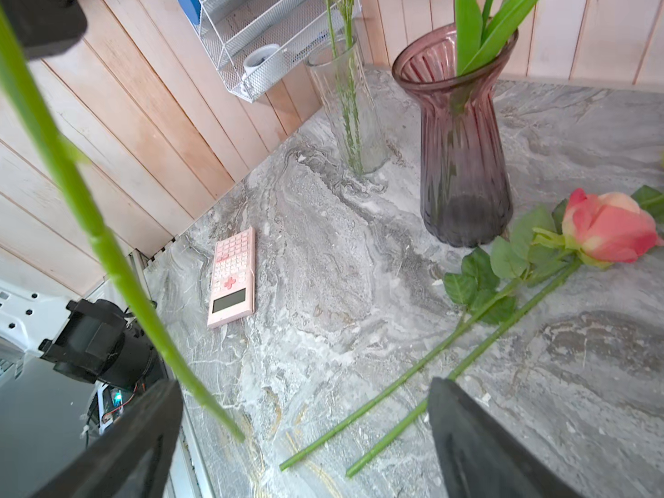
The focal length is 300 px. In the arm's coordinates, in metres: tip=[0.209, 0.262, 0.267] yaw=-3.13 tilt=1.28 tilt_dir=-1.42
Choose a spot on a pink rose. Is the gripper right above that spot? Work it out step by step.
Pink rose: at (610, 226)
Going straight down, the gripper lands at: (435, 495)
Gap right in the picture ≈ 0.209 m
Gap up in the picture ≈ 0.166 m
Picture right, in the arm's axes = (cos(yaw), sin(yaw)) = (cos(-3.13), sin(-3.13)) = (-1.000, -0.012)
Picture up, in the arm's axes = (-sin(yaw), cos(yaw)) = (0.012, -1.000)
Move = gap right * picture right + gap up * picture up = 0.209 * (-1.000, -0.012) + 0.166 * (0.012, -1.000) = (-0.207, -0.169) m
New position = tip + move = (0.209, 0.262) + (-0.207, -0.169) = (0.002, 0.093) m
Distance to move = sqrt((-0.207)^2 + (-0.169)^2) = 0.267 m
Lined up (within 0.02 m)? 0.267 >= 0.02, so no
